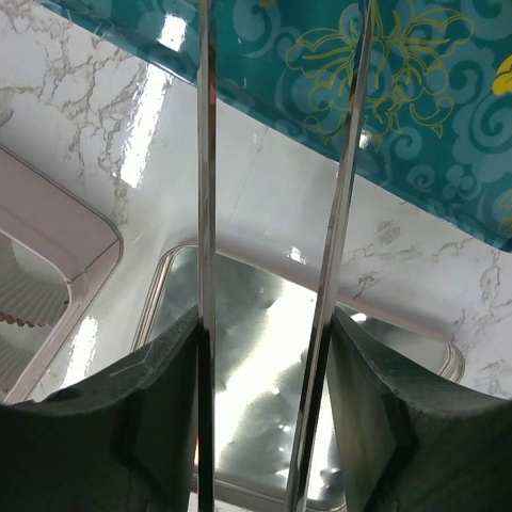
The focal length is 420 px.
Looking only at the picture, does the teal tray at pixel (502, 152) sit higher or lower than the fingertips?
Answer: higher
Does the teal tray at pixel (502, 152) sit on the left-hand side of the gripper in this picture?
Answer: nope
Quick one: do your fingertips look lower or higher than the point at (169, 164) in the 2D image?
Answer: lower
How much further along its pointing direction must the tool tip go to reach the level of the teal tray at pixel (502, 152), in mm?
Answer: 87 millimetres
